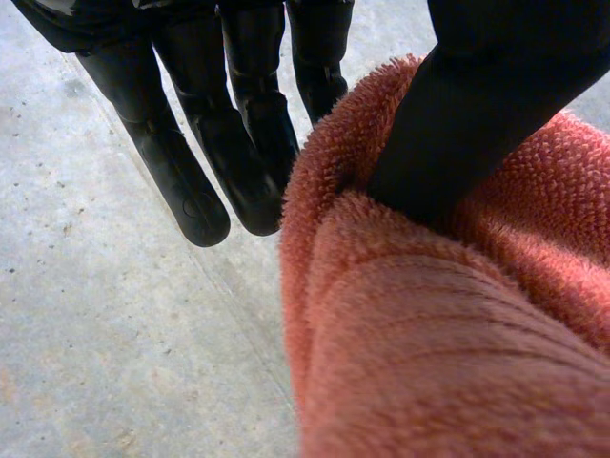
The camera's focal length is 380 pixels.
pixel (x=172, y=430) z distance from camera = 59.4 cm
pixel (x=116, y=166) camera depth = 72.3 cm
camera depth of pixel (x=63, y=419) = 56.1 cm
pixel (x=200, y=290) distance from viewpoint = 68.5 cm
